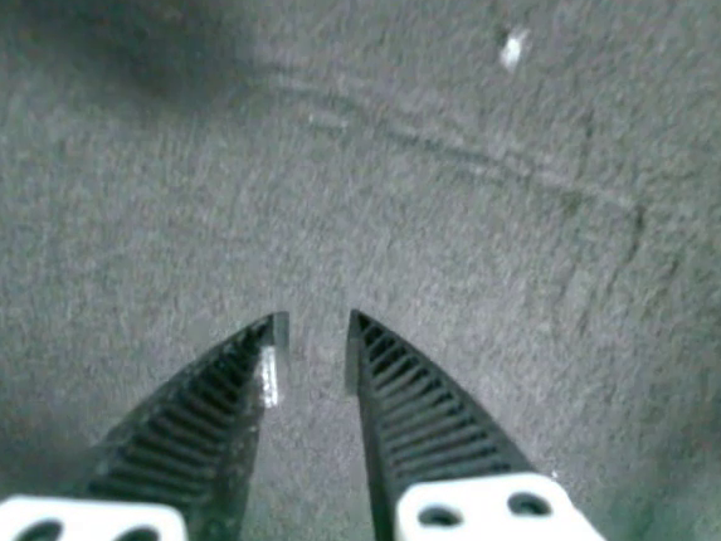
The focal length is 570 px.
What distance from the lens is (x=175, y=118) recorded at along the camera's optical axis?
0.641 feet

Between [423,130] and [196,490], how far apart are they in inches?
5.68

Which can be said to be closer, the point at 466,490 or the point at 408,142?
the point at 466,490

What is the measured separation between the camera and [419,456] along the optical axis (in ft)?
0.291

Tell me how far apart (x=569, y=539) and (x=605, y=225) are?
142 mm

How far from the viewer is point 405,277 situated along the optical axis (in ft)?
0.685

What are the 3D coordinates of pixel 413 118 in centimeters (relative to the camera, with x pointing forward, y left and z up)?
(19.3, -1.8, 5.1)

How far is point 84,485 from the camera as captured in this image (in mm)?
78

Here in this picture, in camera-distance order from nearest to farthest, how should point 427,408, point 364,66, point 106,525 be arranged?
1. point 106,525
2. point 427,408
3. point 364,66

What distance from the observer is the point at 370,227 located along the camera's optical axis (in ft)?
0.669

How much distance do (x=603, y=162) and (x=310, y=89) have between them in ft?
0.324

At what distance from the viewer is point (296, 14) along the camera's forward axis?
180 mm

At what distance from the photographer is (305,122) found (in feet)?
0.634

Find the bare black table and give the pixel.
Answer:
(514, 209)

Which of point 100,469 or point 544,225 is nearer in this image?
point 100,469

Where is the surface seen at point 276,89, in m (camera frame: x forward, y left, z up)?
(0.189, 0.028, 0.060)

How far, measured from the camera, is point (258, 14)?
0.590ft
